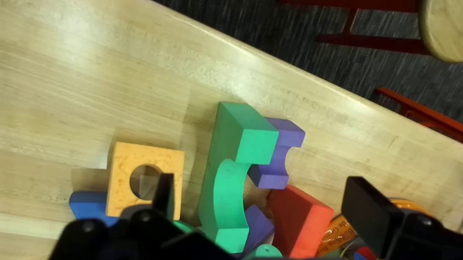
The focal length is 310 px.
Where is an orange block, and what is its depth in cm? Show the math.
Position in the image: (303, 215)
Edges: (273, 214), (323, 237)
Apparent span = √((323 - 273)² + (237 - 214)²) = 55 px
Physical span ≈ 6.5 cm
Distance from the camera = focal length · physical span / apparent span = 310 · 6.5 / 55 = 36.6 cm
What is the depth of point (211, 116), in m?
0.354
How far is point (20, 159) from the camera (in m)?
0.322
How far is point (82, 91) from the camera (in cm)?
30.7
